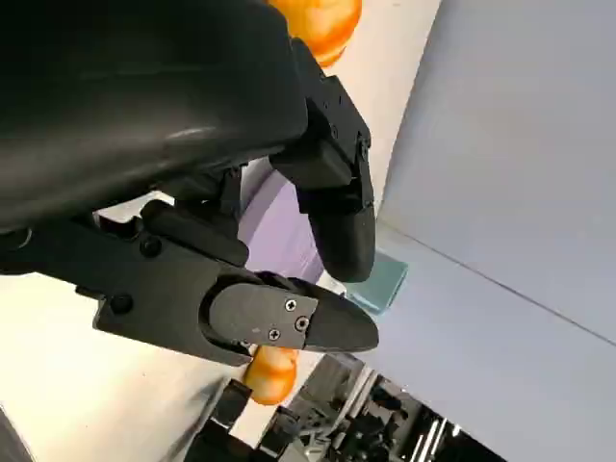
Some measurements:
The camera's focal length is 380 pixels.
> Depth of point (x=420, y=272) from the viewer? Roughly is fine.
About 68 cm.
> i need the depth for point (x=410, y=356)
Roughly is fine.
About 79 cm.
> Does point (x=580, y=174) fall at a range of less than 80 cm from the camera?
Yes.
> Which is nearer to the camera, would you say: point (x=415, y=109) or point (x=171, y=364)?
Point (x=171, y=364).
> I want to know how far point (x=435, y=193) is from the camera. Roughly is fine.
About 58 cm.
